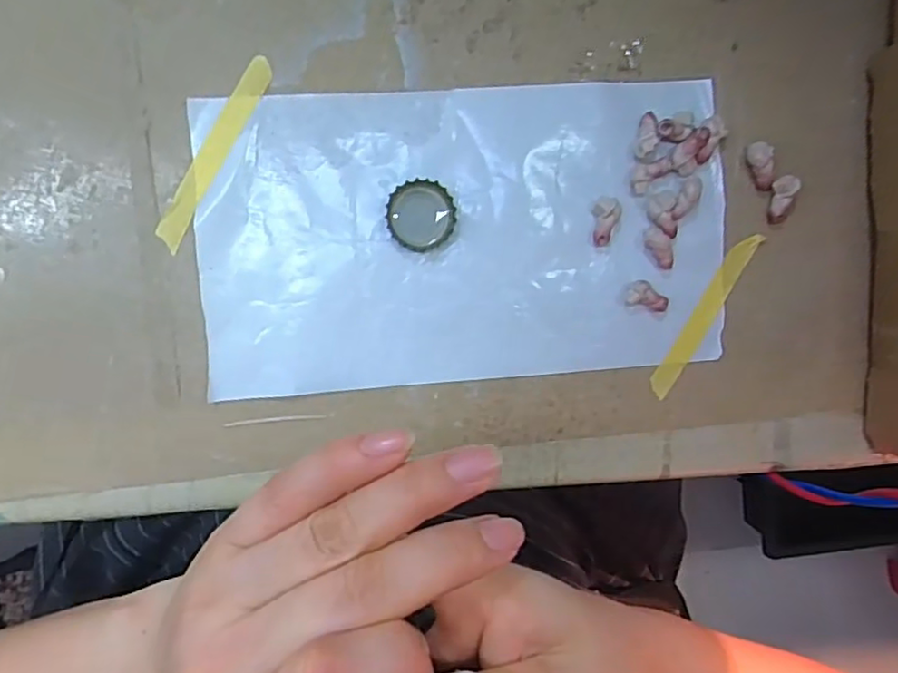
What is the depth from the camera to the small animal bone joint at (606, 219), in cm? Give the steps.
Edges: (605, 197), (605, 246)
Real span parallel to the image plane ≈ 2.0 cm
Apparent span = 246 − 197 = 49 px
Focal length ≈ 630 px
Distance from the camera = focal length × real span ÷ apparent span = 630 × 2.0 ÷ 49 = 25.7 cm
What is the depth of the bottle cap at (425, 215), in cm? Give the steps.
Edges: (420, 179), (420, 252)
Real span parallel to the image plane ≈ 3.0 cm
Apparent span = 252 − 179 = 73 px
Distance from the camera = focal length × real span ÷ apparent span = 630 × 3.0 ÷ 73 = 25.9 cm
